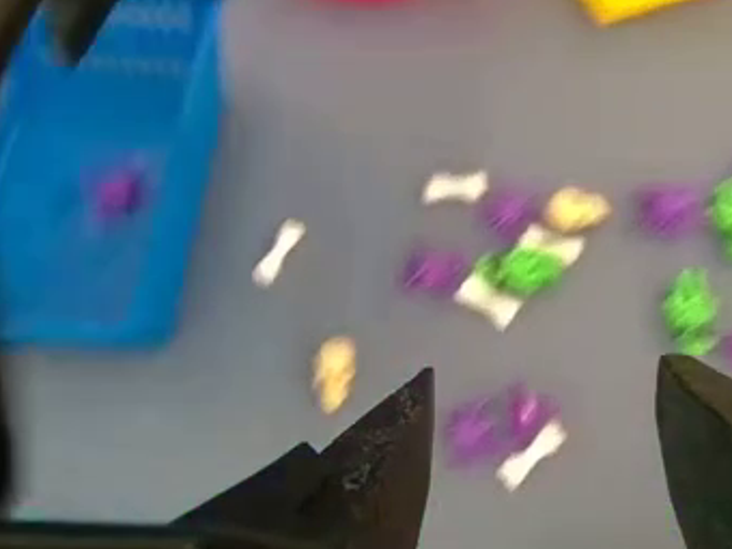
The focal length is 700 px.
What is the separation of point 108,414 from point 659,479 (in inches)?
8.08

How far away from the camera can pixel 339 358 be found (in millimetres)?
264

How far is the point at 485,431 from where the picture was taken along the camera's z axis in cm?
25.7

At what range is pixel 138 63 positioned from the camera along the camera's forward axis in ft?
1.055

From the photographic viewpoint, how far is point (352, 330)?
27.9cm

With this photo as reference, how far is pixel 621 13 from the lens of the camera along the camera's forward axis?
33.1 centimetres

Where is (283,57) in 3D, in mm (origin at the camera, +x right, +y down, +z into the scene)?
(-38, -103, 338)

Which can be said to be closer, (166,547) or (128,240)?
(166,547)

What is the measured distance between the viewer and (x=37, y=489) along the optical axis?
263 mm

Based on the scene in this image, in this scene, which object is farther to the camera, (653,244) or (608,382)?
(653,244)

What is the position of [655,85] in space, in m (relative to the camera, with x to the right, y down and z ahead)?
(0.140, -0.092, 0.320)

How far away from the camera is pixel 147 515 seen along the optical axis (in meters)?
0.256

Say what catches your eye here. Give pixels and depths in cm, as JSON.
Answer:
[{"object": "scattered trinkets", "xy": [522, 272], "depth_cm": 27.4}]

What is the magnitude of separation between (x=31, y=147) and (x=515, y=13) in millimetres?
232

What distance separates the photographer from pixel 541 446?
251 millimetres

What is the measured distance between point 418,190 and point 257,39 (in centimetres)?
11.4

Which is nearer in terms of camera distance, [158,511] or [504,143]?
[158,511]

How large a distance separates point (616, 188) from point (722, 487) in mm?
240
